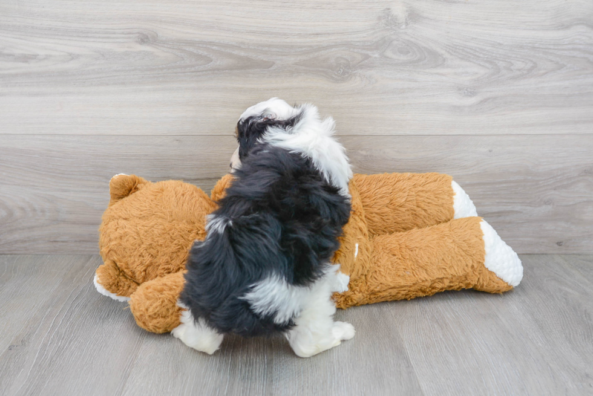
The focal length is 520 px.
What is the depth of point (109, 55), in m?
0.763
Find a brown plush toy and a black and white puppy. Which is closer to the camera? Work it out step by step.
Brown plush toy: at (370, 251), depth ≈ 71.9 cm
Black and white puppy: at (273, 237), depth ≈ 57.7 cm
Comparison: 57.7 < 71.9
Closer: black and white puppy
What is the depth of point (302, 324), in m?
0.612
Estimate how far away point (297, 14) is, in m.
0.754
